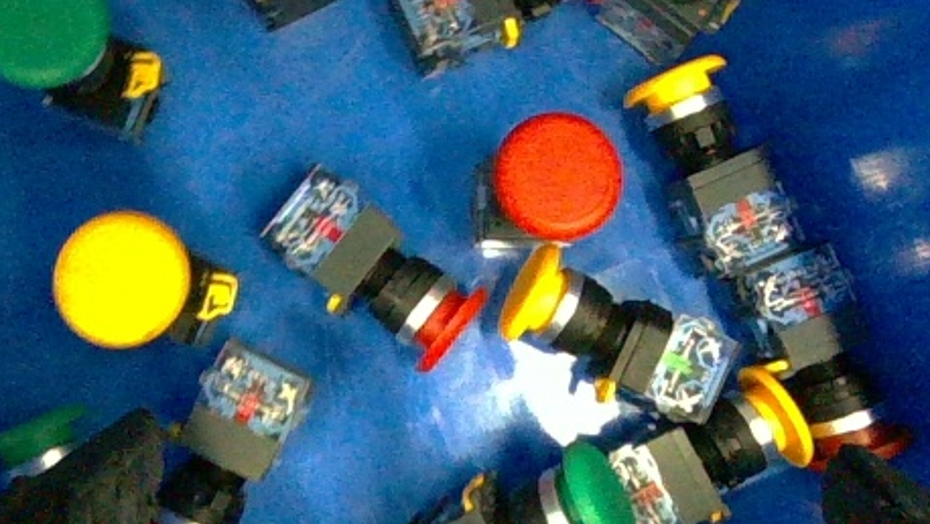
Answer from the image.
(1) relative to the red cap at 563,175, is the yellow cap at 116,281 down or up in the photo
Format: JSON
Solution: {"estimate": "down"}
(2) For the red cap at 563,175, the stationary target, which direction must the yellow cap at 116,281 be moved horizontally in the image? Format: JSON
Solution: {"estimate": "right"}
